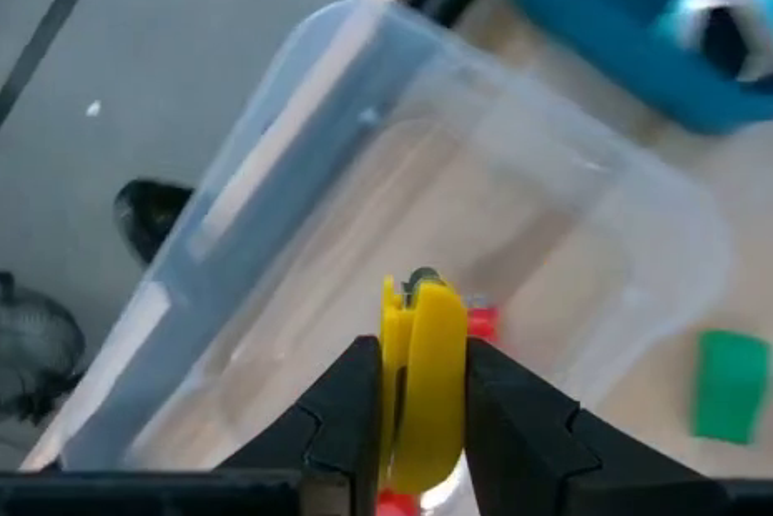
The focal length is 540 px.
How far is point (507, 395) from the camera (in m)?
0.079
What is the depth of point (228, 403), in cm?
26.3
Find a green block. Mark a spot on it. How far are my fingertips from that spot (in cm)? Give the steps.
Where the fingertips would meet: at (421, 373), depth ~ 11.0 cm
Green block: at (735, 352), depth ~ 17.9 cm
Ahead = object depth - fingertip depth = 17.9 - 11.0 = 6.9 cm
Right of the fingertips ~ 11.2 cm
Down from the fingertips ~ 0.5 cm
Distance = sqrt(ahead**2 + right**2 + down**2) = sqrt(6.9**2 + 11.2**2 + 0.5**2) = 13.2 cm
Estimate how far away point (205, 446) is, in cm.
26.6
